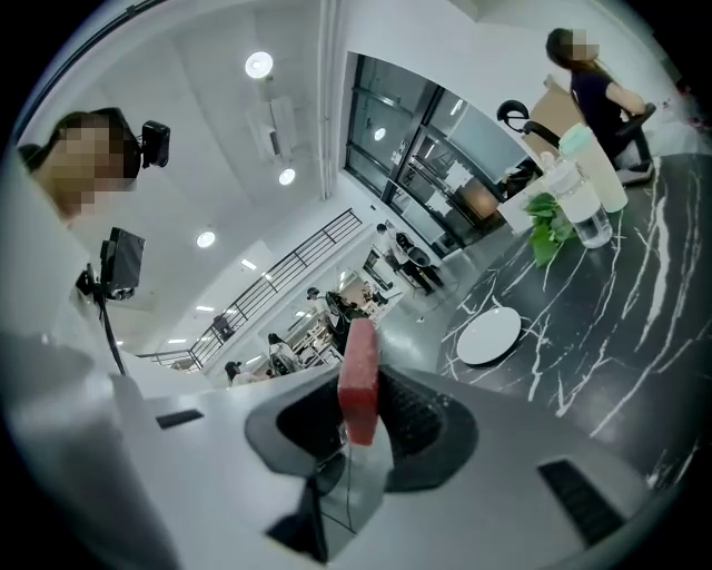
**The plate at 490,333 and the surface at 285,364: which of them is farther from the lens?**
the surface at 285,364

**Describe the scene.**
A gripper holds a reddish block-like item in a bright indoor space with white walls and ceiling lights. To the right is a dark table with white veining, with a white plate, bottles and some green leaves on it. Several people are around the room, and there are glass doors and a railing in the background.

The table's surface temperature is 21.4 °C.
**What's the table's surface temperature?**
21.4 °C

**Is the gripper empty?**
No, it's holding something.

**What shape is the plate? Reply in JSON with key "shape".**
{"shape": "round"}

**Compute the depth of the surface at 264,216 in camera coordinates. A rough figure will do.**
~508 centimetres

